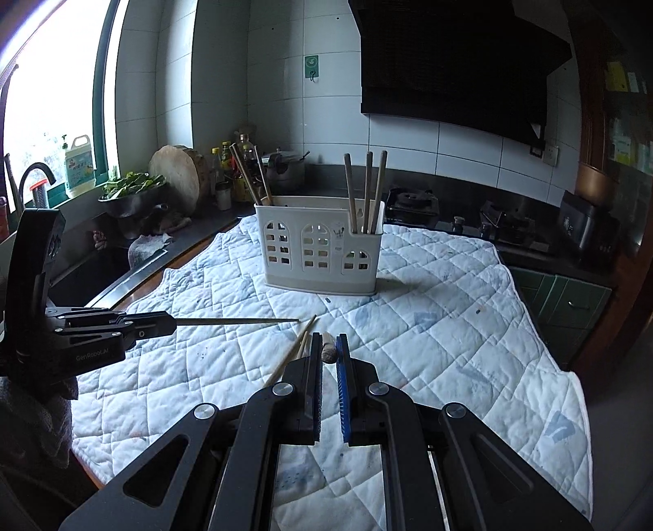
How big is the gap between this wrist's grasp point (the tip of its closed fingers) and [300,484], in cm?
14.8

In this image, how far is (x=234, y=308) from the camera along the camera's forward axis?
373 mm

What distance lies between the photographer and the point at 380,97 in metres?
0.860

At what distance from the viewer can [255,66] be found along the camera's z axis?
3.086ft

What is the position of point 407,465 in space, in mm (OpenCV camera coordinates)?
(19, 42, 43)

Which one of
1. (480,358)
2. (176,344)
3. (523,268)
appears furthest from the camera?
(523,268)

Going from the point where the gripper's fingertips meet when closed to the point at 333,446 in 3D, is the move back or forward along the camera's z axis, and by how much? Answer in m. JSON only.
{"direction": "forward", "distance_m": 0.069}

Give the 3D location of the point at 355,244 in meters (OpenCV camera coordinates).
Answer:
(0.044, -0.049, 0.360)

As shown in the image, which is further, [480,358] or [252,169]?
[252,169]

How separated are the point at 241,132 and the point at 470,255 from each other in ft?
3.731

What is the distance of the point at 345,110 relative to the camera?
98.7 centimetres

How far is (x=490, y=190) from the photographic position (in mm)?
952

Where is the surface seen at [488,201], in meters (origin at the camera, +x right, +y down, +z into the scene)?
(0.695, -0.327, 0.873)

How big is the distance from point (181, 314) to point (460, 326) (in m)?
0.438

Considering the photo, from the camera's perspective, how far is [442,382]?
0.256 metres

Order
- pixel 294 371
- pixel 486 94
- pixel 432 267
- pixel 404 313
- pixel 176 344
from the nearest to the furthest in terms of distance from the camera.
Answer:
1. pixel 294 371
2. pixel 176 344
3. pixel 404 313
4. pixel 432 267
5. pixel 486 94

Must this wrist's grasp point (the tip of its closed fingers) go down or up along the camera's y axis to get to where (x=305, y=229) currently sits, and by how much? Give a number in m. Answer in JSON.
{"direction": "up", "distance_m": 0.106}

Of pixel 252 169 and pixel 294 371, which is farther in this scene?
pixel 252 169

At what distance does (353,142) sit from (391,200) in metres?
0.415

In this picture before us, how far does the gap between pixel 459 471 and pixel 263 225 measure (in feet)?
1.227

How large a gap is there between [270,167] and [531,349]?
3.301 feet

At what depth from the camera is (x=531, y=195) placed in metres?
0.889

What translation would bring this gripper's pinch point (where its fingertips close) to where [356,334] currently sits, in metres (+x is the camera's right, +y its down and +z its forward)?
(0.041, 0.039, 0.201)

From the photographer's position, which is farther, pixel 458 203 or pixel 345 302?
pixel 458 203

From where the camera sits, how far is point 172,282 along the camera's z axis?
0.428m

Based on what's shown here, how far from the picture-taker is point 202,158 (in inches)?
28.65

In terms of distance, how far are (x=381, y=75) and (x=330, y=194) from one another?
0.602 metres
